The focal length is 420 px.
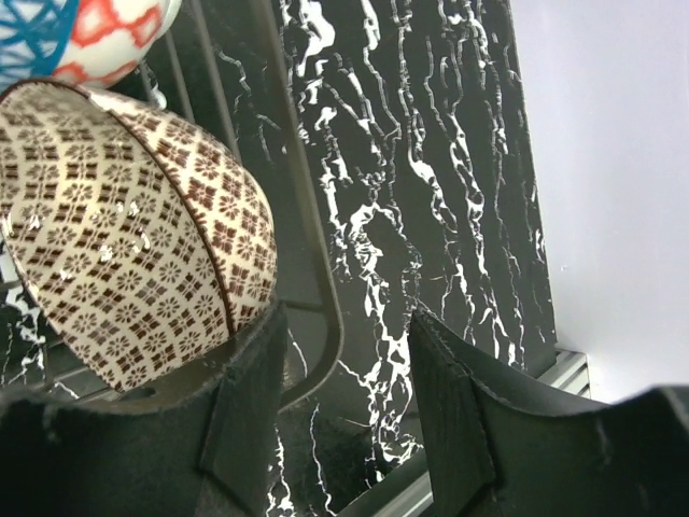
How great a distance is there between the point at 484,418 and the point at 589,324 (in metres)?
0.54

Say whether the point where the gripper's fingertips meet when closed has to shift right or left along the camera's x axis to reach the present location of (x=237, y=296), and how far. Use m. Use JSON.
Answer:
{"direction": "left", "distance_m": 0.029}

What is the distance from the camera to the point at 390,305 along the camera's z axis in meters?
0.34

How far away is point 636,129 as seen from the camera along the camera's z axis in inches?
16.71

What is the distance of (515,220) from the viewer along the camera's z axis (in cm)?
44.8

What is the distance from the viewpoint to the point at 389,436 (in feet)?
1.12

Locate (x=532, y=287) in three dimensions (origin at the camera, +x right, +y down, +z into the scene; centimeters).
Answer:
(20.5, 2.7, 47.0)

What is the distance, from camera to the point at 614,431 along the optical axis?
0.132 ft

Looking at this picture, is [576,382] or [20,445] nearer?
[20,445]

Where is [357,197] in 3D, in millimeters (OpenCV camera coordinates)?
(7, -50, 321)

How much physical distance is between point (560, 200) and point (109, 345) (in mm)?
494

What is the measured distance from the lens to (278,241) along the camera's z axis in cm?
28.1

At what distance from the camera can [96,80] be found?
0.14 m

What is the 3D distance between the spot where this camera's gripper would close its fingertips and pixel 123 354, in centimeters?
9.5

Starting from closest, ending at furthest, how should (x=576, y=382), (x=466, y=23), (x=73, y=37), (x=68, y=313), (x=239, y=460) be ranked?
(x=239, y=460) → (x=73, y=37) → (x=68, y=313) → (x=466, y=23) → (x=576, y=382)

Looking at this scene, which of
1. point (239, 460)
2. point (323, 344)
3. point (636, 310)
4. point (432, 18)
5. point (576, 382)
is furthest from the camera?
point (576, 382)

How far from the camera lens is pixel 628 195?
0.45 metres

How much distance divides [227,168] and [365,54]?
0.24 metres

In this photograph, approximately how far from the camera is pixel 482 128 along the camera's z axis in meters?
0.41

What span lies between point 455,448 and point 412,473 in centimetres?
31.1

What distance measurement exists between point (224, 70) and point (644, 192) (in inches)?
16.85

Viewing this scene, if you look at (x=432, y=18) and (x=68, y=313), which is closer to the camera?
(x=68, y=313)

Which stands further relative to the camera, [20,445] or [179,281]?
[179,281]

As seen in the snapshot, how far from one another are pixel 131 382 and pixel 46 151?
9.1 cm

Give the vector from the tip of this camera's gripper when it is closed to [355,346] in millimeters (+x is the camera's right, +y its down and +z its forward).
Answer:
(7, 44, 172)

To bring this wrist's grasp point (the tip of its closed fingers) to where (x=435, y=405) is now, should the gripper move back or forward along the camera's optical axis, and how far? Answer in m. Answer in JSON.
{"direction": "back", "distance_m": 0.043}

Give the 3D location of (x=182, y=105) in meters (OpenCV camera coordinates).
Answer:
(-0.096, -0.091, 0.242)
